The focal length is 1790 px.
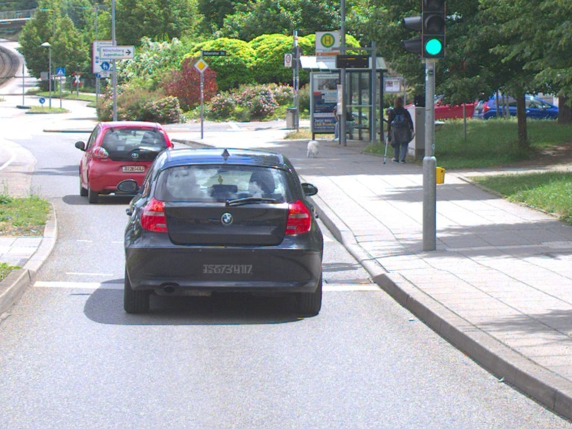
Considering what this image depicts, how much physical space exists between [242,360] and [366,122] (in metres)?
46.4

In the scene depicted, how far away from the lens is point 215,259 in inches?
562

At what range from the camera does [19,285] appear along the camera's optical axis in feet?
53.9

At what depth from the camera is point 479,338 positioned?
43.4 ft

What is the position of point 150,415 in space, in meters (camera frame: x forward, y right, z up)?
(10.30, -0.78, -1.14)

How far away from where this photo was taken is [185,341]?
13.9 m

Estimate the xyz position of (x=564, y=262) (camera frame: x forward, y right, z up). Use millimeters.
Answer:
(19706, 3061, -520)

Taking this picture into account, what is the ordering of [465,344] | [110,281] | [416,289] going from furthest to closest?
1. [110,281]
2. [416,289]
3. [465,344]

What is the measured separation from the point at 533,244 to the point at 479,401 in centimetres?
1125

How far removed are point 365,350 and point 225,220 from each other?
5.81 feet

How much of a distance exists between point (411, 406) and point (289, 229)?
3929 mm

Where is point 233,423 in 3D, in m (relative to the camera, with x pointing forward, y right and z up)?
(9.99, -0.29, -1.16)

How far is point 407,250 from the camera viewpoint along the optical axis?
21978mm

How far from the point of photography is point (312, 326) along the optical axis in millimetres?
14968

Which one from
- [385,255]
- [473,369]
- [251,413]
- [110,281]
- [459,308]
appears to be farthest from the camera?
[385,255]

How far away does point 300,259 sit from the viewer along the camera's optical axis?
14416 mm

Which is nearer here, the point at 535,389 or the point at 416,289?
the point at 535,389

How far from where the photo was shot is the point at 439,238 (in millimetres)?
23346

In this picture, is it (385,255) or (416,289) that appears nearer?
(416,289)

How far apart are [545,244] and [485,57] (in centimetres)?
1933

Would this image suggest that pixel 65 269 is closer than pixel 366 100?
Yes

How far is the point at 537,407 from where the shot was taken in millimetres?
10602

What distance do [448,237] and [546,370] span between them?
1012 centimetres
